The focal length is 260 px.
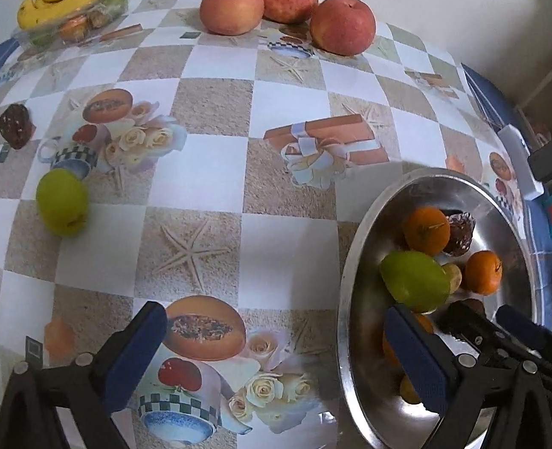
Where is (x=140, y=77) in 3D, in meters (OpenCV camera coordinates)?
(-0.129, -0.141, 0.197)

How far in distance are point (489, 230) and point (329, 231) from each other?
6.90 inches

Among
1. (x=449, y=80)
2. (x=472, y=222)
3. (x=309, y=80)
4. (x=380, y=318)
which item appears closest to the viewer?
(x=380, y=318)

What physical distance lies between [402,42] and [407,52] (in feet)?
0.076

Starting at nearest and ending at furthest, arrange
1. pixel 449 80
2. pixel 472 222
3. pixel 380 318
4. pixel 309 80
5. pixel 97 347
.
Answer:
pixel 97 347 → pixel 380 318 → pixel 472 222 → pixel 309 80 → pixel 449 80

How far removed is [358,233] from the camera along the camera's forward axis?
0.148 m

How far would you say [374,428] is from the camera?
0.363ft

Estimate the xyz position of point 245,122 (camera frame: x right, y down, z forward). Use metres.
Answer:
(-0.024, -0.081, 0.197)

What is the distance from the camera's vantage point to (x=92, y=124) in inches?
6.93

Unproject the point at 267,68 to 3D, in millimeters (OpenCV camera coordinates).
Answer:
(-8, -148, 219)

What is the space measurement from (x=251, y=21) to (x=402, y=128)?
19.8 centimetres

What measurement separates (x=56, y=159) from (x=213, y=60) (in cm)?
17.3

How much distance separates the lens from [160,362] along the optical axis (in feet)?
0.433

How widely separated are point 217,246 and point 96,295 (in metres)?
0.090

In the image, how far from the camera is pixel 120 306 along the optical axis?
0.139 meters

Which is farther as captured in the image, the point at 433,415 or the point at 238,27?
the point at 238,27

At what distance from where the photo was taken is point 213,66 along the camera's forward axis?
211mm

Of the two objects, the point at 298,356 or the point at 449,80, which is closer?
the point at 298,356

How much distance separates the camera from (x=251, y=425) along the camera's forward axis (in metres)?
0.128

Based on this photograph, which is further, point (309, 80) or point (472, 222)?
point (309, 80)

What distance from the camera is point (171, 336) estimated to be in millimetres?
140

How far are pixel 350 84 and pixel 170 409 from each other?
1.017 ft

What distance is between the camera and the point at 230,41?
0.235 m
